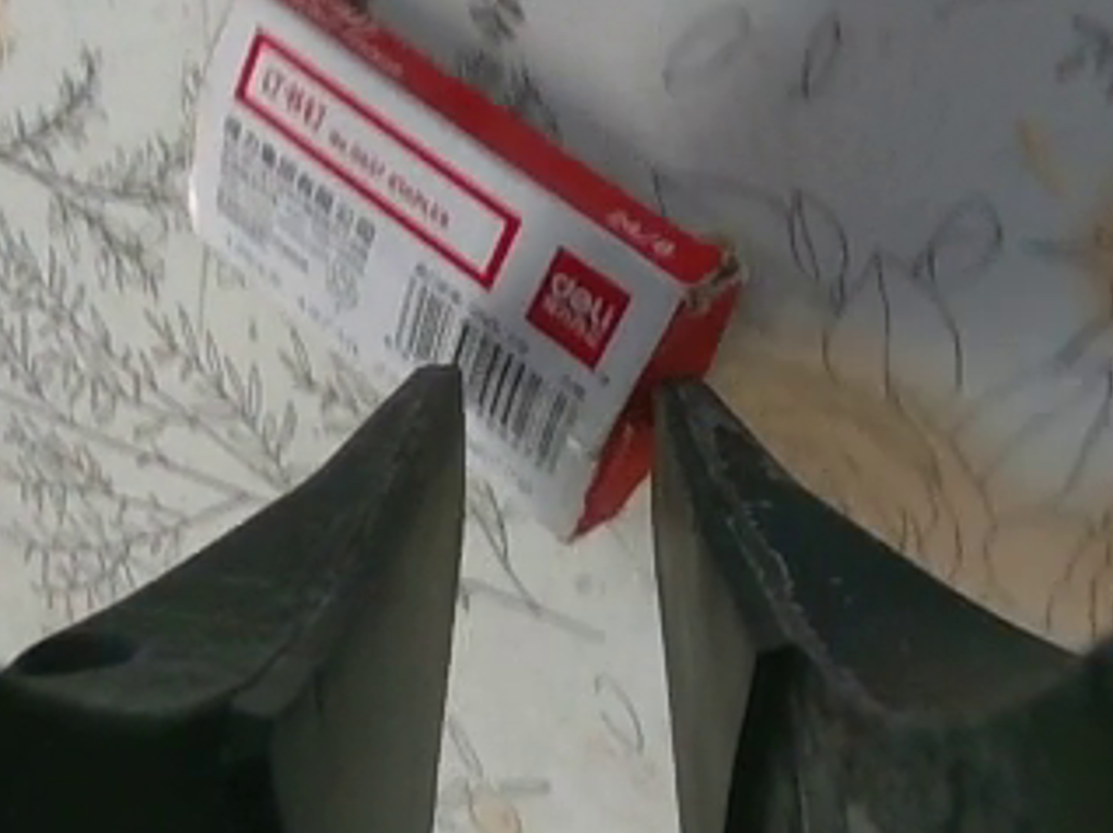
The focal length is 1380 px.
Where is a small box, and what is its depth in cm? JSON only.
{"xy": [390, 201], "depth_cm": 15.6}
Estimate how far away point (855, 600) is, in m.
0.08
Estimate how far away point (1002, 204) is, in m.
0.14
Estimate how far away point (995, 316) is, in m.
0.14
